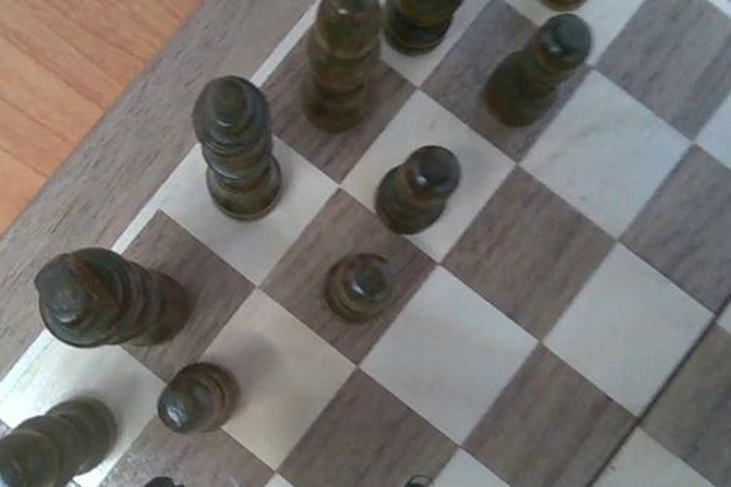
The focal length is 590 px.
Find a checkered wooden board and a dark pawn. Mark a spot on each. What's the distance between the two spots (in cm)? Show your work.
Checkered wooden board: pixel (562, 367), depth ≈ 13.5 cm
Dark pawn: pixel (522, 84), depth ≈ 12.7 cm
Gap across the image ≈ 6.4 cm
Depth gap = 13.5 − 12.7 = 0.8 cm
Distance = √(gap across the image² + depth gap²) = √(6.4² + 0.8²) = 6.4 cm
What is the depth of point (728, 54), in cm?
14.0
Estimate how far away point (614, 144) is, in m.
0.14
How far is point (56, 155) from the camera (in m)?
0.16
